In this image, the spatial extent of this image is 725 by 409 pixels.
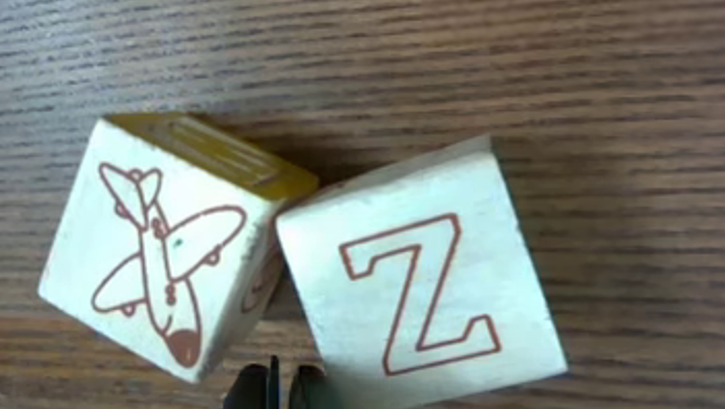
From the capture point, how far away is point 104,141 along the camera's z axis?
0.09 meters

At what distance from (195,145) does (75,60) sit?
4.2cm

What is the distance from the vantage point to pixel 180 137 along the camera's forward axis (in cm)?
10.2

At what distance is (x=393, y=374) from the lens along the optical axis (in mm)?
92

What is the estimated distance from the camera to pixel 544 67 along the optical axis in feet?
0.36

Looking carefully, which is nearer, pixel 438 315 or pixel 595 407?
pixel 438 315

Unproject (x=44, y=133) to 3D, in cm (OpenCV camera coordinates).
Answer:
(-6.4, -1.4, 12.8)

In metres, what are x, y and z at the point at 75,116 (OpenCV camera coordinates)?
(-0.057, -0.017, 0.126)

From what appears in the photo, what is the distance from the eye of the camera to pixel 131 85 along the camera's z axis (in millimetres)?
123

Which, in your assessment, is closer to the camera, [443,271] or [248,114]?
[443,271]

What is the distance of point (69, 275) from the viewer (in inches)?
3.85

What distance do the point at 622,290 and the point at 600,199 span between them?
1.5 centimetres

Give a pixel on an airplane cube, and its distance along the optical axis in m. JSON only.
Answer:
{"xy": [164, 273], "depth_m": 0.095}

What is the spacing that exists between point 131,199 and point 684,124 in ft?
0.28

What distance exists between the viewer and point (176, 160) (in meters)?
0.09

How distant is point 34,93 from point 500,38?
90 millimetres

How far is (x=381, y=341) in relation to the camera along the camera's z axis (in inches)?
3.62
